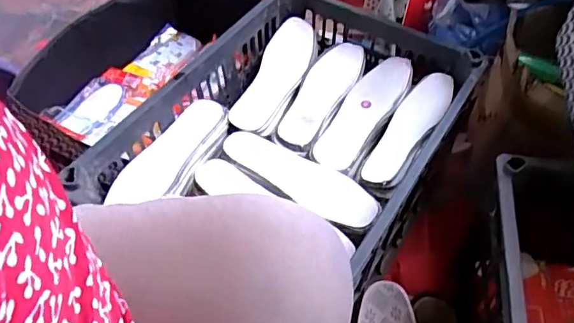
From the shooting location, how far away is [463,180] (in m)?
0.875

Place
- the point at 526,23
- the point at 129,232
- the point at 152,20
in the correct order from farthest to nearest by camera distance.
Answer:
the point at 152,20 → the point at 526,23 → the point at 129,232

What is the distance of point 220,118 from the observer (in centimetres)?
70.9

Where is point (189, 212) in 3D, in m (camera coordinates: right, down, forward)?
(-0.062, 0.033, 0.324)

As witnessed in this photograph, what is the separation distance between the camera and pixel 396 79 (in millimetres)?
749

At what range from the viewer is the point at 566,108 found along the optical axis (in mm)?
641

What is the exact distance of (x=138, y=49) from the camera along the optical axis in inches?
42.74

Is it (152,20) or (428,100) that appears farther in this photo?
(152,20)

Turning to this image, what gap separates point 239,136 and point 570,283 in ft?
1.656

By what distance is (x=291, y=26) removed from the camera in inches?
32.12

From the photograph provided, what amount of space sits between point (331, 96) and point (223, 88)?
0.586 feet

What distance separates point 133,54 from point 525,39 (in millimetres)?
754

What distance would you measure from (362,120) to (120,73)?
525 mm

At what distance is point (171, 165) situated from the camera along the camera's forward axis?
68.5 centimetres

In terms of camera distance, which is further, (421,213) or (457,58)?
(421,213)

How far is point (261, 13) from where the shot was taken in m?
0.807

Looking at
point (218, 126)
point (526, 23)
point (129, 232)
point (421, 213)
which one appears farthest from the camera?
point (421, 213)

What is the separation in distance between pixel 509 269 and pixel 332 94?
13.79 inches

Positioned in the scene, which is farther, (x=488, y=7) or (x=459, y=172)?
(x=459, y=172)

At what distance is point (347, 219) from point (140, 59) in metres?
0.668

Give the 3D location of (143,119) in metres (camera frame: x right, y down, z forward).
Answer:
(-0.180, -0.053, 0.647)

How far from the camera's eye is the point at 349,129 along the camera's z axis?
0.717m

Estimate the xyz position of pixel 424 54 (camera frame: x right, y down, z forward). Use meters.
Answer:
(0.203, -0.157, 0.750)
